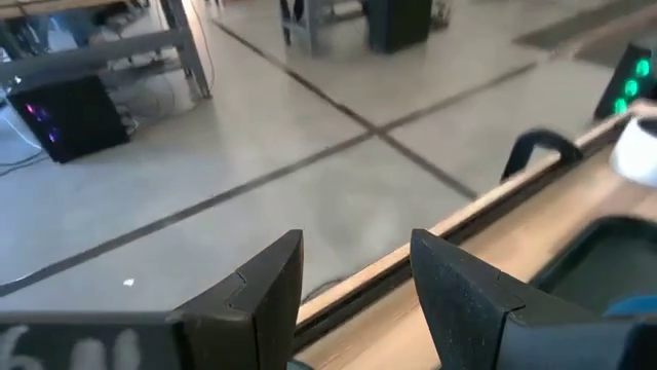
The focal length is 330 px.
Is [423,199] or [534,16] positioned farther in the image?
[534,16]

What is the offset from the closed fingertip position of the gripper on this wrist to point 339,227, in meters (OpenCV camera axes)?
(0.030, 0.173, 1.525)

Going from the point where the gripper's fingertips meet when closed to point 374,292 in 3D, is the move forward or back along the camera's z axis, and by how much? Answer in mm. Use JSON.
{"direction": "forward", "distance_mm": 277}

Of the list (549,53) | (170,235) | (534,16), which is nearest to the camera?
(170,235)

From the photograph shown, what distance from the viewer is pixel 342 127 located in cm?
237.8

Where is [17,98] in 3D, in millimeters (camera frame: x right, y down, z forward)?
(-1828, -526, 1923)

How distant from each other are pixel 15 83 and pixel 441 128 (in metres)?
2.69

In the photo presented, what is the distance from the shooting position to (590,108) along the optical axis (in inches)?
94.88

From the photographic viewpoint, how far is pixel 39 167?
2.15m

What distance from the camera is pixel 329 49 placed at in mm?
3660

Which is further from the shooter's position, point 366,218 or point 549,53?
point 549,53

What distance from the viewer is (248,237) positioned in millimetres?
1594

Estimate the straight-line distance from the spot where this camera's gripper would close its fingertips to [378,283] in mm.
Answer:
301

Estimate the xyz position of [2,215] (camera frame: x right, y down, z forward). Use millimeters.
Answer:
(-1806, 148, 1812)

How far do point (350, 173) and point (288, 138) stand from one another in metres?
0.57

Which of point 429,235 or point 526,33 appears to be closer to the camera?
point 429,235

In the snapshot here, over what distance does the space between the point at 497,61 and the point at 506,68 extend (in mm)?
177

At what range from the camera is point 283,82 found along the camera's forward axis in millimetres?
3003

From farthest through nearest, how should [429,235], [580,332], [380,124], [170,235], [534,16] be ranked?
[534,16], [380,124], [170,235], [429,235], [580,332]

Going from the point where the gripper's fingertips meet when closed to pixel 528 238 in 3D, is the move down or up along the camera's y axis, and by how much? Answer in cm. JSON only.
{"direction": "down", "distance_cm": 4.8}

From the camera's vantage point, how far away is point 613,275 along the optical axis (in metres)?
0.39

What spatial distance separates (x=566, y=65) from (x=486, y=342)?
3794 mm

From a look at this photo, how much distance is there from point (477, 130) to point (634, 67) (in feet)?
2.93

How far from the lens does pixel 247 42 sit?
3.90 meters

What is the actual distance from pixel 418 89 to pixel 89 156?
2511 millimetres

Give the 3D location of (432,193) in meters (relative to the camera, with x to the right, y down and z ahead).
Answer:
(0.548, 0.029, 1.793)

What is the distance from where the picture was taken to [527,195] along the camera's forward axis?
49.3cm
